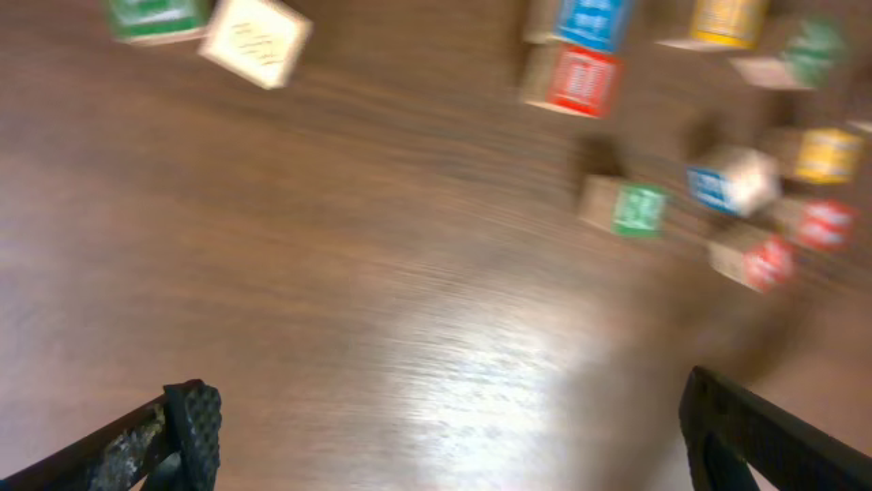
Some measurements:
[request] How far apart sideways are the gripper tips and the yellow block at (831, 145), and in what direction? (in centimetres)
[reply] right 26.0
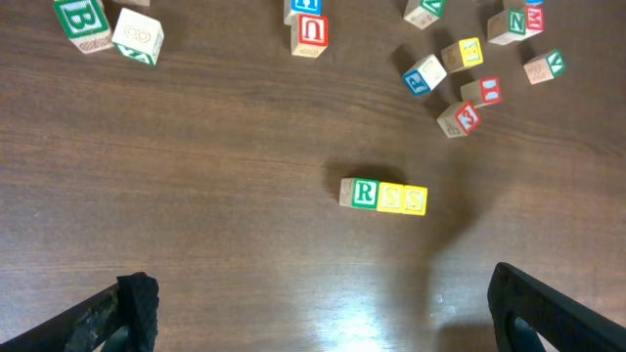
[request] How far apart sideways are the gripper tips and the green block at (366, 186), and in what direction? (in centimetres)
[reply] right 5.5
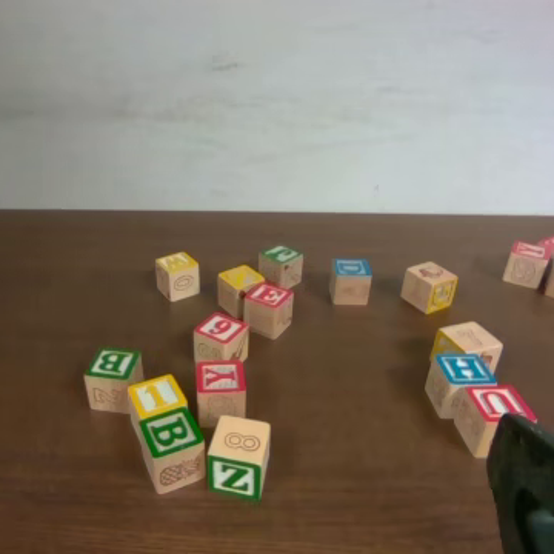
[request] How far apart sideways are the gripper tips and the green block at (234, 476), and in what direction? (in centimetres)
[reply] right 1.2
